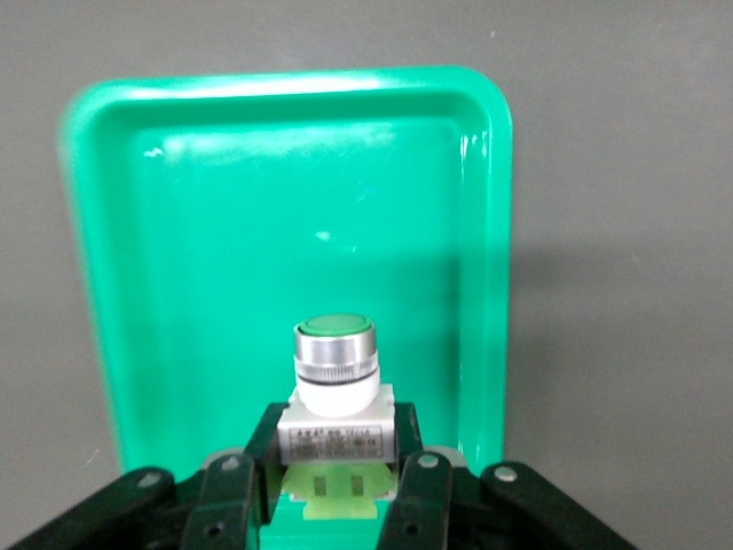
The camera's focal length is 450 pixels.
<question>Is the green button seen at (335, 364) further away from the camera than pixel (36, 175)? (yes/no)</question>
<answer>No</answer>
<question>Would you say pixel (265, 76) lies more than 50 cm from where the camera is? (yes/no)</question>
<answer>No</answer>
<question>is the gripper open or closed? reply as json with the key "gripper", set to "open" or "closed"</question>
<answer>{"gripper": "closed"}</answer>
<question>Given 50 cm, is pixel (612, 109) nearer the camera than that? (yes/no)</question>
<answer>Yes</answer>
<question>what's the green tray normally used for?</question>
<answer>holding or sorting small items</answer>
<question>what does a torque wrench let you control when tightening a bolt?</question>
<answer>how much torque is applied</answer>
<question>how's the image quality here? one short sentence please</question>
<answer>the picture is a bit soft and grainy, with some glare on the shiny tray.</answer>
